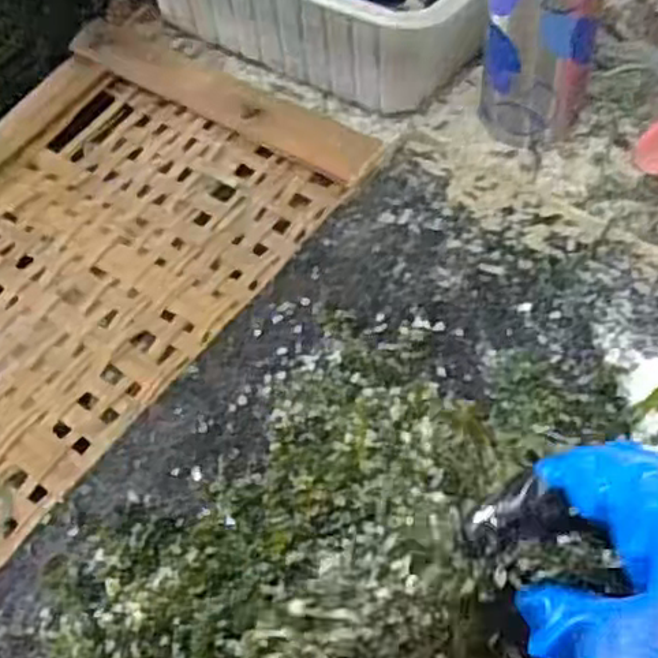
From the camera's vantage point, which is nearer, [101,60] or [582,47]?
[582,47]

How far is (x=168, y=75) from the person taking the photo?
645 millimetres

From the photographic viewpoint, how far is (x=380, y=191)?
19.75 inches

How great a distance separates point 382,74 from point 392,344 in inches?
8.63

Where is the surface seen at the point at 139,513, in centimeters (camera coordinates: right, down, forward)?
(-9.3, 9.2, 43.6)

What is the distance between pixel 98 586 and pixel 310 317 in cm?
17.2

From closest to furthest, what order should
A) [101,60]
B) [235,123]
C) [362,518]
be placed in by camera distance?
[362,518] < [235,123] < [101,60]

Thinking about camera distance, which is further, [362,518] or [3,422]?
[3,422]

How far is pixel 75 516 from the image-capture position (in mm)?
444

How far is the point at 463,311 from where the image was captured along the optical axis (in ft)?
1.488

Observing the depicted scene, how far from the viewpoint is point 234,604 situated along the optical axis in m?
0.369

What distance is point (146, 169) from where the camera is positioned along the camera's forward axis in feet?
1.982

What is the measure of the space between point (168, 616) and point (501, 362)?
0.196 metres

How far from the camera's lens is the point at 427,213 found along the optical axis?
0.489 meters

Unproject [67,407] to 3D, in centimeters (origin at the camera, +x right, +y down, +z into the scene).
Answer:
(-14.8, 4.5, 50.5)

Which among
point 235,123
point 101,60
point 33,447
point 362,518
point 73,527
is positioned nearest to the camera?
point 362,518

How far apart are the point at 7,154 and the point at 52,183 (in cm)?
5.3

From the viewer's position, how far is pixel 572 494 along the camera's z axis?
0.909 feet

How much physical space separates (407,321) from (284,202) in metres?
0.142

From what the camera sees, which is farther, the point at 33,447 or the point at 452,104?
the point at 452,104

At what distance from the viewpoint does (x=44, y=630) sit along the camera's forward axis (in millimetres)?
416

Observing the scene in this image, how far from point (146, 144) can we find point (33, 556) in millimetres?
300

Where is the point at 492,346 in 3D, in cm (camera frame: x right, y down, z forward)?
(8.1, 0.9, 44.0)
